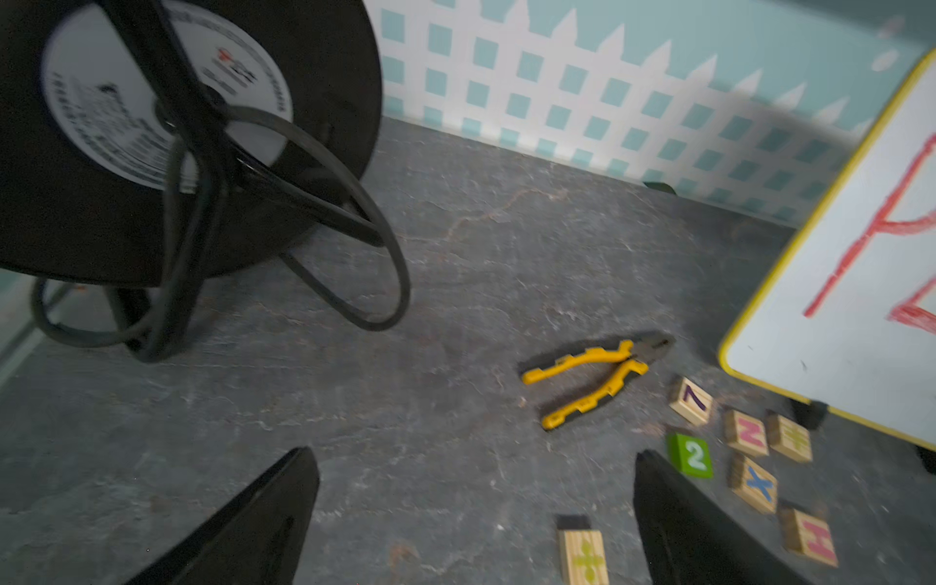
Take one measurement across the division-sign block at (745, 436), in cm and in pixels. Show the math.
Physical span ≈ 3.5 cm
Opposite edges: (740, 450), (753, 417)
Span in the image = √((753 - 740)² + (450 - 417)²) = 35 px
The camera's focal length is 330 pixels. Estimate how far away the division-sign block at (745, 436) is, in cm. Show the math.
Distance from the camera = focal length · physical span / span in the image = 330 · 3.5 / 35 = 33.0 cm
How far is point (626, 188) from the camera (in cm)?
48.1
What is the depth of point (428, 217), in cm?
38.2
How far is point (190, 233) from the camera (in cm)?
18.5
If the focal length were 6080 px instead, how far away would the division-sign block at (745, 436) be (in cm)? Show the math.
Distance from the camera = focal length · physical span / span in the image = 6080 · 3.5 / 35 = 608.0 cm
